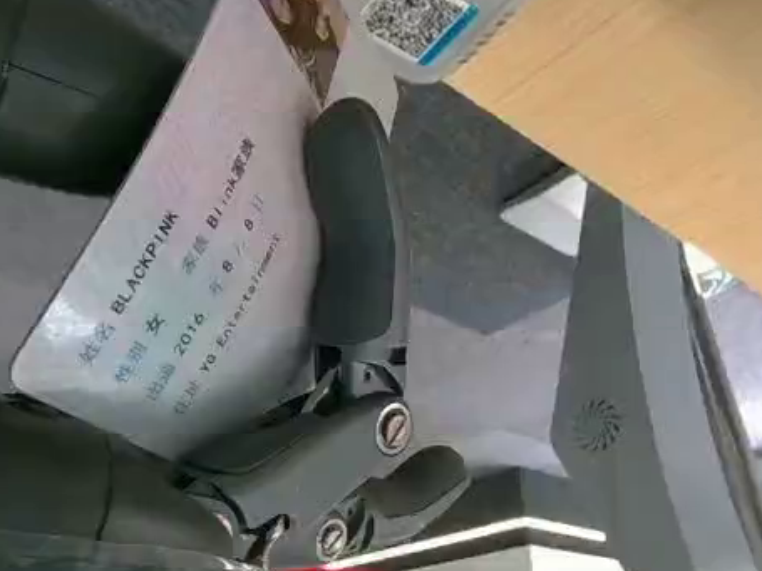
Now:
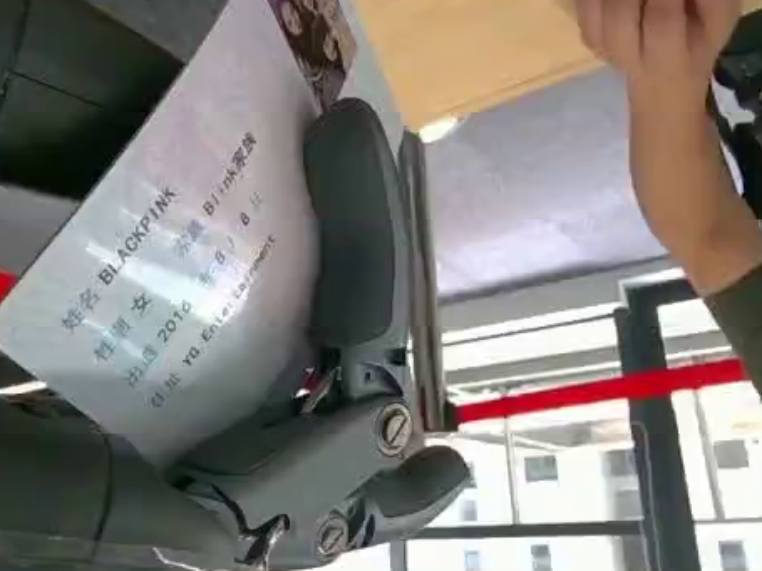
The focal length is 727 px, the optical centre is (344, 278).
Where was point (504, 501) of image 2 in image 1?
out of view
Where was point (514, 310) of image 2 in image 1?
out of view
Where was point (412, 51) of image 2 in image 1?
out of view
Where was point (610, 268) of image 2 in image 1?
out of view
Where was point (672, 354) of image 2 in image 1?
out of view
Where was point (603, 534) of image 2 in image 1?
out of view
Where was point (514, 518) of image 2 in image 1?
out of view
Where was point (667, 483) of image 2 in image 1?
out of view
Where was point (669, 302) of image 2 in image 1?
out of view
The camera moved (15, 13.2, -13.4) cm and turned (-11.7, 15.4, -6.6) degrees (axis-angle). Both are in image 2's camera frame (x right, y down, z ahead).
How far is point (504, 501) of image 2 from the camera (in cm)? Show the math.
In image 1: out of view, so can't triangulate
Estimated depth ≈ 367.1 cm
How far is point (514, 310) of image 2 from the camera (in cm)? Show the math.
In image 1: out of view, so can't triangulate
Estimated depth ≈ 346.1 cm
